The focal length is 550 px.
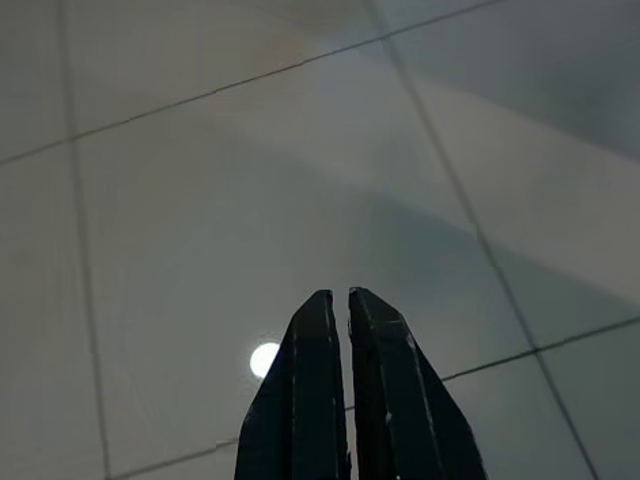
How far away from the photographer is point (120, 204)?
2.901 feet

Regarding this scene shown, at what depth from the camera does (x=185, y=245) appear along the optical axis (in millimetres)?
856

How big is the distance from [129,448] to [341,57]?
709 mm

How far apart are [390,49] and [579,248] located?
447mm

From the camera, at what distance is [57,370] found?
806 millimetres

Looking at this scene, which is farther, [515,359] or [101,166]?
[101,166]

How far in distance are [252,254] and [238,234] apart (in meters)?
0.044

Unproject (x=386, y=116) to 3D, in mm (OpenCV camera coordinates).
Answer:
(107, -201, 884)

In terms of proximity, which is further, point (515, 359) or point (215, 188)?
point (215, 188)

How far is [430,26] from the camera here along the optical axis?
3.100 ft

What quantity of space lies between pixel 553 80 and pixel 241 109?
20.29 inches

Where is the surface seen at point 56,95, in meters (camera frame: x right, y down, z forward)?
(-0.488, -0.267, 0.985)

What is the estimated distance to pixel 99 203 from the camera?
89.1 cm

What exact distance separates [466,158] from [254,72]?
401 mm

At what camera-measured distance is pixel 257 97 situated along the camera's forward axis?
3.081 feet

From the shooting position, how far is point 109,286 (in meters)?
0.846

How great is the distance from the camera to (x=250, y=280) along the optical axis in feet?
2.670

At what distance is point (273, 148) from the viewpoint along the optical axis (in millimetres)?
898

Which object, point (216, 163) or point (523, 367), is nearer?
point (523, 367)

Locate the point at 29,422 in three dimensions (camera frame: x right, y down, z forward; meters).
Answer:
(-0.431, 0.270, 0.783)

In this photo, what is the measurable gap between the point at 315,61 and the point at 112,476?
735 millimetres
